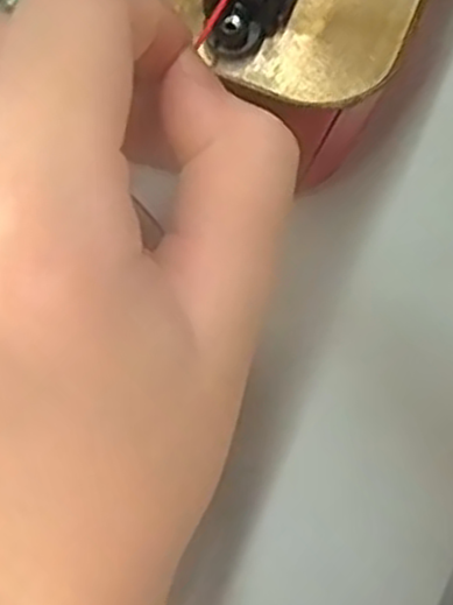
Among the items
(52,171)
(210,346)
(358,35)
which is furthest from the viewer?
(358,35)

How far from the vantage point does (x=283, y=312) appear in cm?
23.4

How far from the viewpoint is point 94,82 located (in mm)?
120

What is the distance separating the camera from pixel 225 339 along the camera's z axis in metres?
0.142

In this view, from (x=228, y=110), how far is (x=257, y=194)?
1.6 cm

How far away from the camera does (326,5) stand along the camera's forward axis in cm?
17.9

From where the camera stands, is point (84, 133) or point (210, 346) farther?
point (210, 346)

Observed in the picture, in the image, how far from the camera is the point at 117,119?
0.122 m

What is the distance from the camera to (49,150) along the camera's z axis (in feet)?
0.372

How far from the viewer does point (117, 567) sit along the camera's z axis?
0.140 meters

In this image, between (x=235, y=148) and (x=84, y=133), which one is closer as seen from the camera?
(x=84, y=133)

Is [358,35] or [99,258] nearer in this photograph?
[99,258]

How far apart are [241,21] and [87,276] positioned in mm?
81

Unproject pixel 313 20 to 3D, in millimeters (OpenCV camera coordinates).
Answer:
(18, -60, 179)

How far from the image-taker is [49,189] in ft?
0.365

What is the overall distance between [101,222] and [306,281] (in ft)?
0.418

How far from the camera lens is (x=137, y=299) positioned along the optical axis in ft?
0.397

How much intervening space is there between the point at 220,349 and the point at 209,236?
19 millimetres

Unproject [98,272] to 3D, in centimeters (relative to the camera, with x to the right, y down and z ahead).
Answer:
(-1.8, -0.4, 11.5)

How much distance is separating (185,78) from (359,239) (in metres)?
0.103

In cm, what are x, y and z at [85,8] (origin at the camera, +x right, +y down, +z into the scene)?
(-2.1, -4.4, 12.3)

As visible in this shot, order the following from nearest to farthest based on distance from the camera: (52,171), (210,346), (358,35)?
1. (52,171)
2. (210,346)
3. (358,35)
